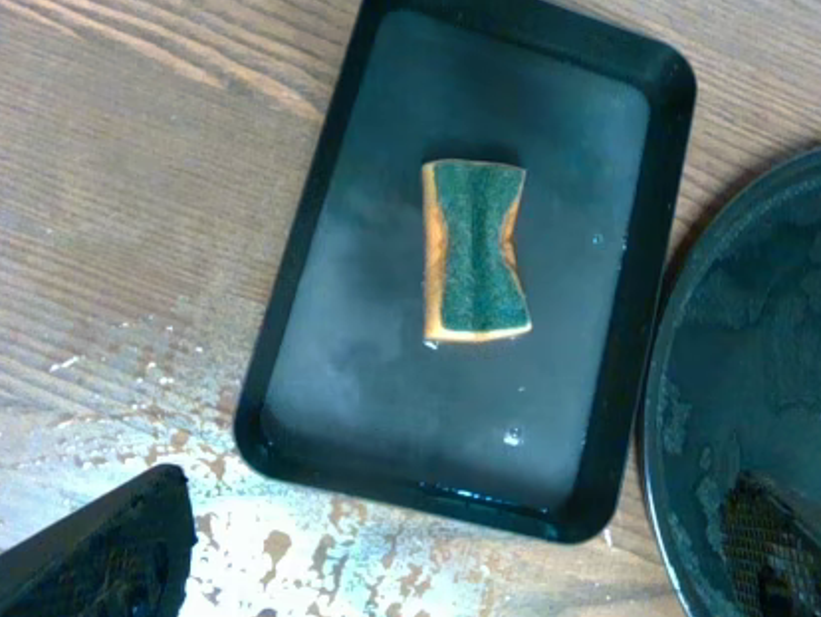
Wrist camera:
[request] Please tell me the depth of the tray at pixel (474, 433) as seen from the camera. Report lengths in cm. Tell me briefly.
[reply] Roughly 34.3cm.
[request] From the image, estimate how long the sponge really is. Report lengths in cm. Tell me briefly.
[reply] Roughly 9.2cm.
[request] Ignore everything else; how wide is the sponge? Report lengths in cm. Tell me briefly.
[reply] About 4.5cm, judging by the image.
[request] Need depth of the sponge from the camera. Report lengths in cm. Tell me briefly.
[reply] Looks like 32.3cm.
